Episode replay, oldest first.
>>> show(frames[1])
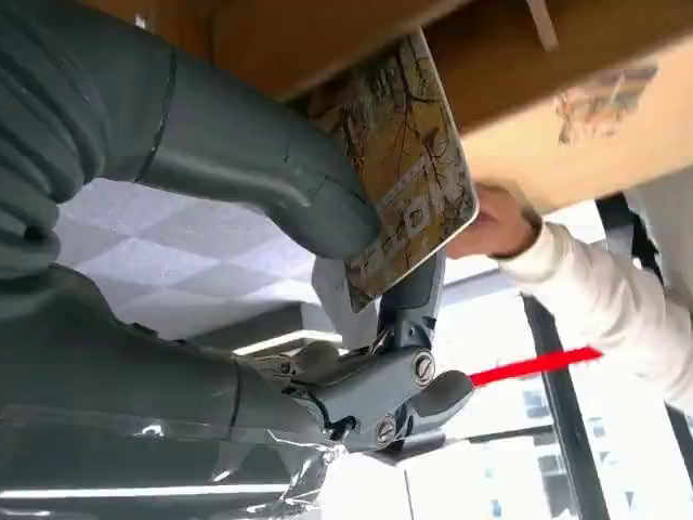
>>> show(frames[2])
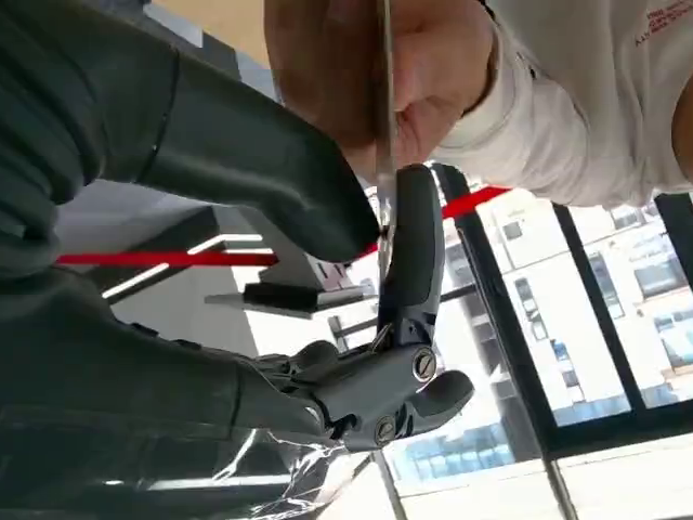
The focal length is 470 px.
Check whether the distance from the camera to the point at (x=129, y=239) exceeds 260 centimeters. yes
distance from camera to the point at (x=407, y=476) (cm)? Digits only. 386
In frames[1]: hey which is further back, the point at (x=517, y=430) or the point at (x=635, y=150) point at (x=517, y=430)
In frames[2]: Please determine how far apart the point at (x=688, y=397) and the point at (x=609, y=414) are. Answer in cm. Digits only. 50
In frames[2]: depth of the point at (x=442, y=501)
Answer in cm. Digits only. 375
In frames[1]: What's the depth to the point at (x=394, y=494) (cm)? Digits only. 383
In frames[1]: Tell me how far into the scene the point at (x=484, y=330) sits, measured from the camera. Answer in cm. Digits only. 389
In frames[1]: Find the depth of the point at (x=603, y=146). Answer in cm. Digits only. 42
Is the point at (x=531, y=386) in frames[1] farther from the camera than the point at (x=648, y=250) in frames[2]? yes
